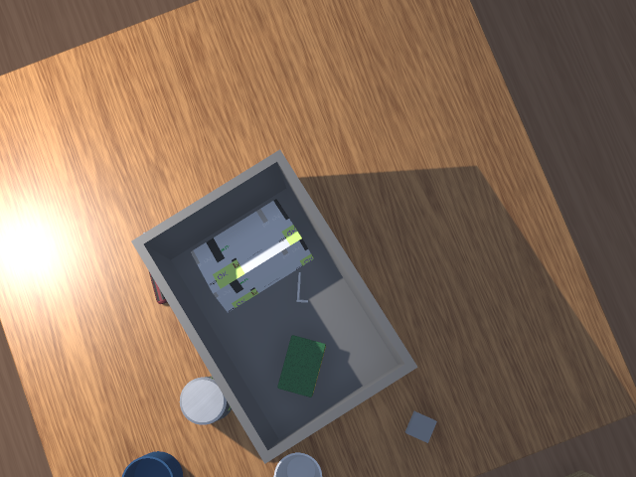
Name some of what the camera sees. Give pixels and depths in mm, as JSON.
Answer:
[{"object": "can", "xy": [203, 401], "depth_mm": 1481}, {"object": "cube", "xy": [420, 426], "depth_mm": 1536}]

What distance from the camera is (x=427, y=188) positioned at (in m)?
1.62

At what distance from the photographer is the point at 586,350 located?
5.186 ft

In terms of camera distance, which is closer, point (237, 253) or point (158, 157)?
point (237, 253)

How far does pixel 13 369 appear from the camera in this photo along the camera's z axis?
2.42 meters

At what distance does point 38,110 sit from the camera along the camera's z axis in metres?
1.67

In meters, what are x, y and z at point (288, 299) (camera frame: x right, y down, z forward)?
(-0.050, 0.103, 1.605)

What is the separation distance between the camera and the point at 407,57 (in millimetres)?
1657

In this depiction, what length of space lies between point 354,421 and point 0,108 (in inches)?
32.36

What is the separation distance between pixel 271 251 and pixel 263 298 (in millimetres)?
123

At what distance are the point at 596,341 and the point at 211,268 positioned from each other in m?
0.65

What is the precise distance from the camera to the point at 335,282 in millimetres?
1606

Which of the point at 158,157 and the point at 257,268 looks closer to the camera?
the point at 257,268

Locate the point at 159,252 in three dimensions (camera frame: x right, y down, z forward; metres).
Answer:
(-0.254, 0.023, 1.521)

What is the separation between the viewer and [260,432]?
4.605ft

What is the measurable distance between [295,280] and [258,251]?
115 millimetres

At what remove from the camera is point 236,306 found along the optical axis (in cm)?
155.5
